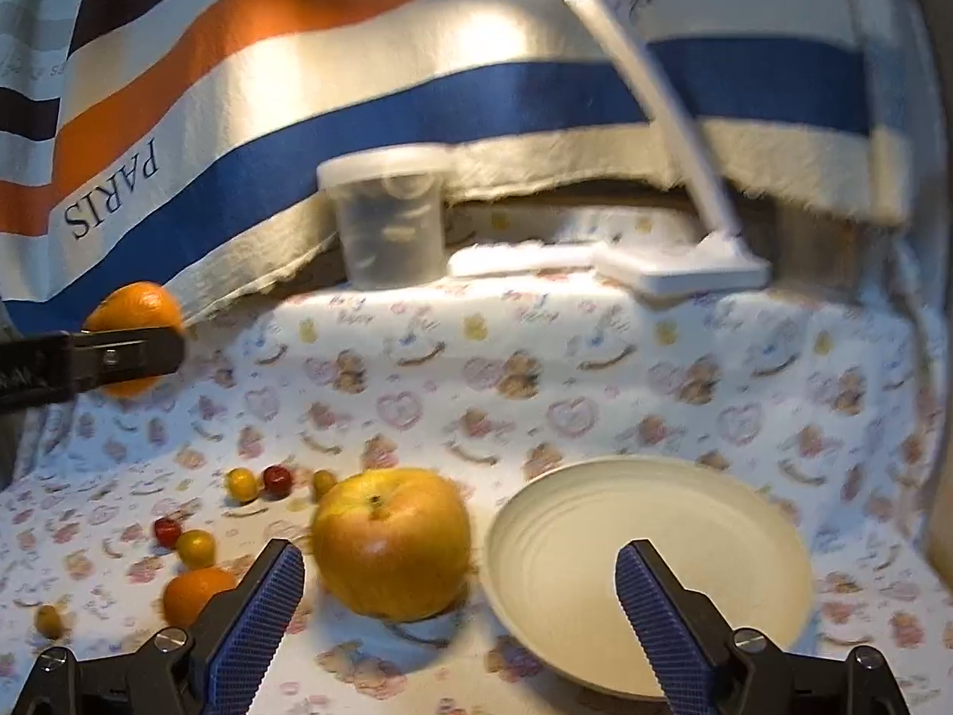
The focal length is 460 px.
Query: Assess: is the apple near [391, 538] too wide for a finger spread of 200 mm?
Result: No
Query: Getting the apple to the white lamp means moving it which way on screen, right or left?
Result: Right
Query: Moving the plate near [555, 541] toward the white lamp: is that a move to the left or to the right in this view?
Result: Right
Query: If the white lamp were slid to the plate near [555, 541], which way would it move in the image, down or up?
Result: Down
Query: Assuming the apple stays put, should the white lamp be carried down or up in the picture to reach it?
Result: Down
